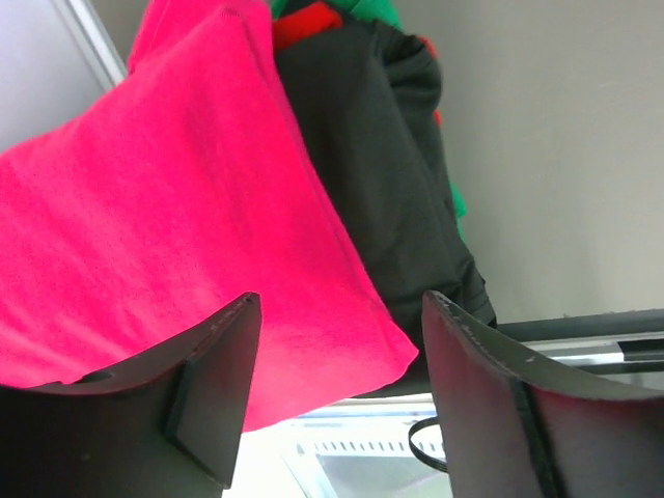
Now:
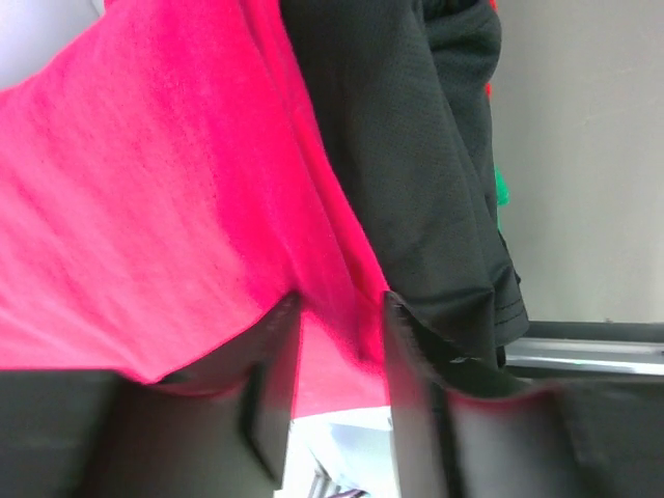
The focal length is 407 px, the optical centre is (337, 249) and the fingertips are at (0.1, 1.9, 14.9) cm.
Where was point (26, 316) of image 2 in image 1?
[42, 339]
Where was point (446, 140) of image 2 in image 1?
[408, 152]
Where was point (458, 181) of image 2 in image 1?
[420, 186]
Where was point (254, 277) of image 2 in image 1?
[256, 280]
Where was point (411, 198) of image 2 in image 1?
[384, 203]
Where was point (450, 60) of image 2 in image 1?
[406, 93]
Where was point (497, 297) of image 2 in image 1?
[464, 290]
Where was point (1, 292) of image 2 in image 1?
[20, 316]
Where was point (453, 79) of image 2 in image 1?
[410, 108]
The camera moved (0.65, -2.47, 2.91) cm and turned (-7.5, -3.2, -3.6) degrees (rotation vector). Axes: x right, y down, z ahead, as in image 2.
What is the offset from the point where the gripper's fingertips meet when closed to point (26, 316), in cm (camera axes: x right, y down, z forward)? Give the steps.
Match in image 1: (42, 339)
Lens distortion: small
Without the rotation = (42, 339) rotated by (7.5, 3.2, 3.6) degrees = (77, 265)
Parallax in x = 77 - 26 = 51 px
Pixels from centre = 77 - 337 = -260 px
Depth = (focal length * move right - pixels from centre * move ahead) / parallax = (407 * 0.65 - (-260) * 2.91) / 51 = (264.55 - (-756.6)) / 51 = 1021.15 / 51 = 20.0 cm
Right of the camera ~ -15.5 cm
Down from the camera ~ 3.4 cm
From the fingertips = (right, down, depth) - fingertips = (-15.5, 3.4, 20.0) - (0.1, 1.9, 14.9) = (-15.6, 1.5, 5.1) cm
Between the fingers? no
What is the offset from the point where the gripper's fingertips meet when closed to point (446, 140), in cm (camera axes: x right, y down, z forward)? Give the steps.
Match in image 1: (408, 152)
Lens distortion: small
Without the rotation = (408, 152) rotated by (7.5, 3.2, 3.6) degrees = (443, 98)
Parallax in y = 98 - 140 = -42 px
Pixels from centre = 98 - 249 = -151 px
Depth = (focal length * move down - pixels from centre * move ahead) / parallax = (407 * (-2.47) - (-151) * 2.91) / (-42) = (-1005.29 - (-439.41)) / (-42) = -565.88 / (-42) = 13.5 cm
Right of the camera = (x - centre x) * depth / focal length = (446 - 337) * 13.5 / 407 = 3.6 cm
Down from the camera = (y - centre y) * depth / focal length = (140 - 249) * 13.5 / 407 = -3.6 cm
From the fingertips = (right, down, depth) - fingertips = (3.6, -3.6, 13.5) - (0.1, 1.9, 14.9) = (3.5, -5.5, -1.4) cm
Between the fingers? no
